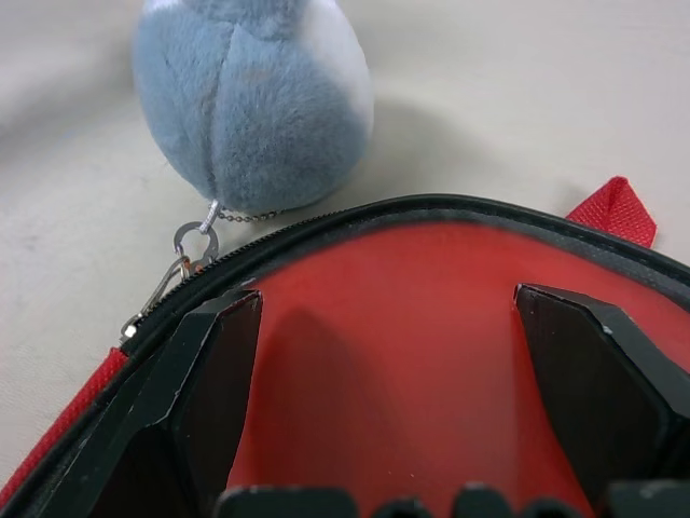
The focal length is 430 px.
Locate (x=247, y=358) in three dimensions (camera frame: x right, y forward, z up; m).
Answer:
(-0.020, 0.092, -0.022)

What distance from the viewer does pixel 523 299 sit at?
0.337ft

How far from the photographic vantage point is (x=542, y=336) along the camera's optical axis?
3.65 inches

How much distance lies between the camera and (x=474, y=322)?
0.10 meters

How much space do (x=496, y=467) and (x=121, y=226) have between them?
147 millimetres

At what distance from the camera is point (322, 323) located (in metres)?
0.11

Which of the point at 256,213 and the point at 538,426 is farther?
the point at 256,213

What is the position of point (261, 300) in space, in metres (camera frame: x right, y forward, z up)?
(-0.019, 0.104, -0.010)

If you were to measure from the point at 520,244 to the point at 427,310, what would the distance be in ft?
0.11

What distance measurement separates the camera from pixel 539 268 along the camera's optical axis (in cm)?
11.2

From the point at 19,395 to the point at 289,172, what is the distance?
4.07 inches

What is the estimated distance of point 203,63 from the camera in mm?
103

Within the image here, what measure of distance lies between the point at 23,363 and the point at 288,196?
0.10 metres

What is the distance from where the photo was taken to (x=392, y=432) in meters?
0.09

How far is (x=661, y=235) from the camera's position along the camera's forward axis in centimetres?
13.2

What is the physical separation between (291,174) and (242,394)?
66 mm

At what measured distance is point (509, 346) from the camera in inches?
3.96

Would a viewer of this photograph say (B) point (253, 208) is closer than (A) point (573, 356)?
No

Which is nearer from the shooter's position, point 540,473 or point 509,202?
point 540,473

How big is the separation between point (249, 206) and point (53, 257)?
8.4cm

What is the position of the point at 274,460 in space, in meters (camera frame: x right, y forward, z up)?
(-0.014, 0.089, -0.042)
